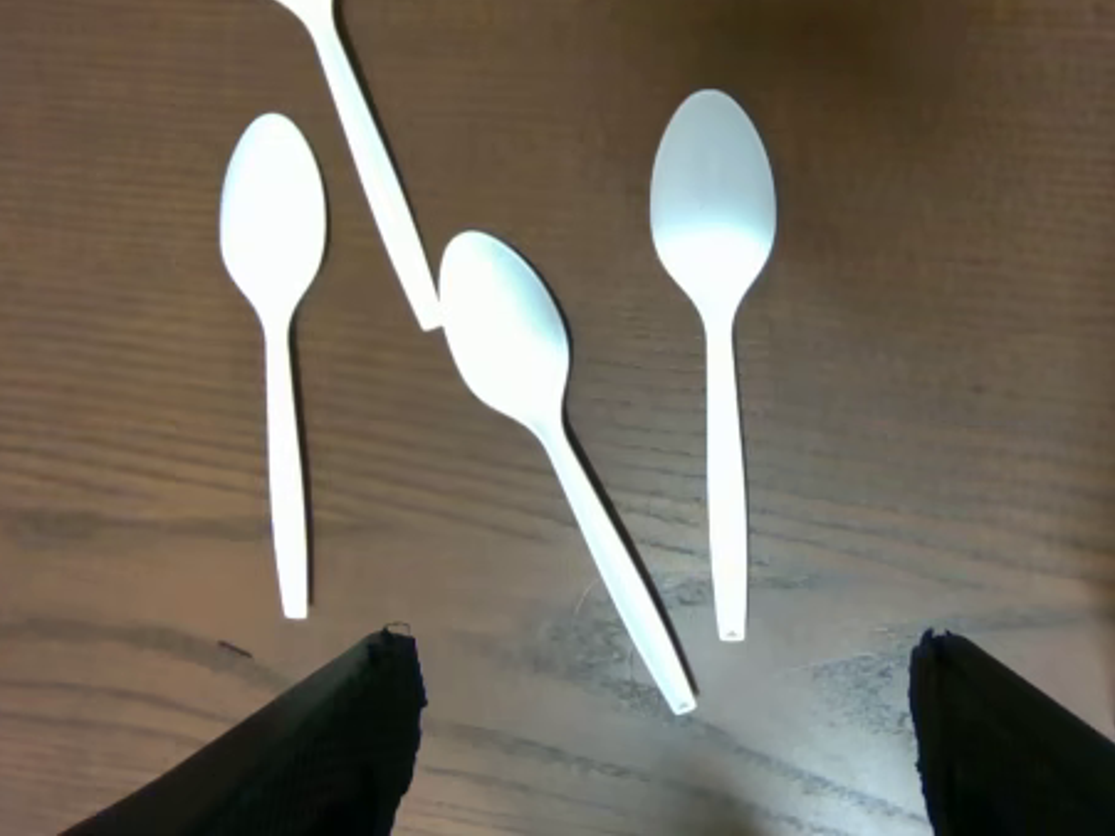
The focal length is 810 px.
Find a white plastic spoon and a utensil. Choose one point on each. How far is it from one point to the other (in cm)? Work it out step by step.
White plastic spoon: pixel (273, 194), depth ≈ 26.1 cm
Utensil: pixel (713, 191), depth ≈ 24.1 cm
Offset across the image ≈ 14.2 cm
Depth offset = 26.1 - 24.1 = 2.0 cm
Distance = √(offset across the image² + depth offset²) = √(14.2² + 2.0²) = 14.3 cm
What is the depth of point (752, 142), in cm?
23.8
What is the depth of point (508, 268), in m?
0.253
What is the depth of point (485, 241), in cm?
25.4
